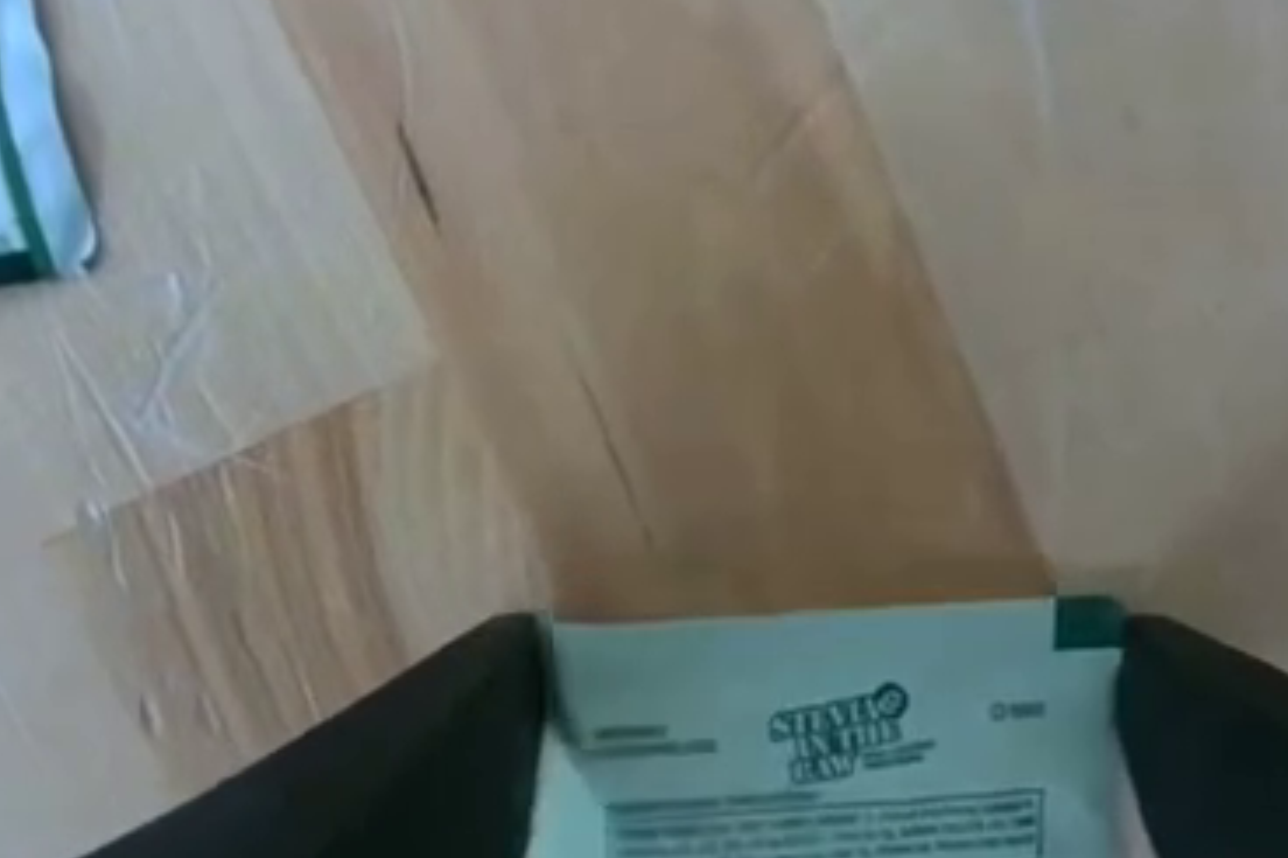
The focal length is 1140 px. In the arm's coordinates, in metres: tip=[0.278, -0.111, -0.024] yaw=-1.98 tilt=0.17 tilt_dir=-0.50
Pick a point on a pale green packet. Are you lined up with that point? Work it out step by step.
Pale green packet: at (824, 824)
Where the gripper would land: (835, 663)
Gap right in the image ≈ -0.003 m
Gap up in the image ≈ -0.005 m
Image right, in the arm's axes = (cos(yaw), sin(yaw)) = (cos(-1.98), sin(-1.98)) = (-0.398, -0.917)
Image up, in the arm's axes = (-sin(yaw), cos(yaw)) = (0.917, -0.398)
Move = gap right · image right + gap up · image up = -0.003 · (-0.398, -0.917) + (-0.005) · (0.917, -0.398) = (-0.003, 0.005) m
New position = tip + move = (0.278, -0.111) + (-0.003, 0.005) = (0.275, -0.106) m
Distance to move = √((-0.003)² + 0.005²) = 0.006 m
Lined up (within 0.02 m)? 0.006 < 0.02, so yes
